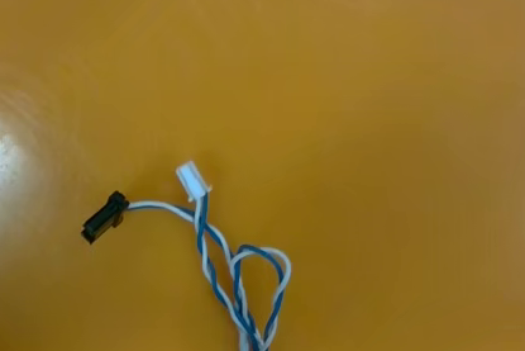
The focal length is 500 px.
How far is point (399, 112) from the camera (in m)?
0.117
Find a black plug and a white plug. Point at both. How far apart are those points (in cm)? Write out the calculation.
Black plug: pixel (104, 217), depth ≈ 11.3 cm
White plug: pixel (192, 179), depth ≈ 11.5 cm
Gap across the image ≈ 2.2 cm
Depth gap = 11.5 - 11.3 = 0.2 cm
Distance = √(gap across the image² + depth gap²) = √(2.2² + 0.2²) = 2.2 cm
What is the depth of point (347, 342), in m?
0.137
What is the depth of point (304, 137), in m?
0.118
